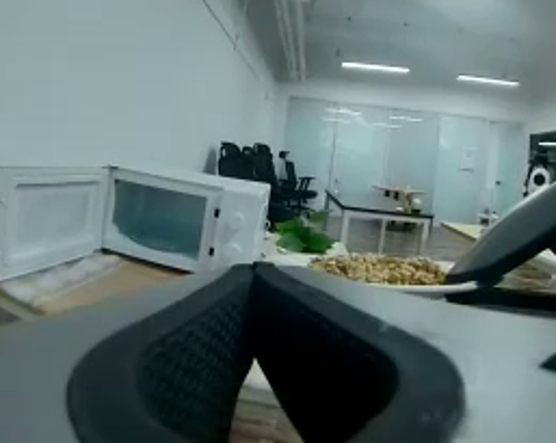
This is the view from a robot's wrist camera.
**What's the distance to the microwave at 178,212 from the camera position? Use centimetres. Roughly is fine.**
108 cm

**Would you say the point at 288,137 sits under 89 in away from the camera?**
no

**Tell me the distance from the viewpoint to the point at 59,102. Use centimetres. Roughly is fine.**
94 cm

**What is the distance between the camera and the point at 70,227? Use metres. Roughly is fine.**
0.75 m

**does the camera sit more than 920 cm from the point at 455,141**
no

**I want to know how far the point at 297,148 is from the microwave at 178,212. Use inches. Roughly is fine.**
176 in

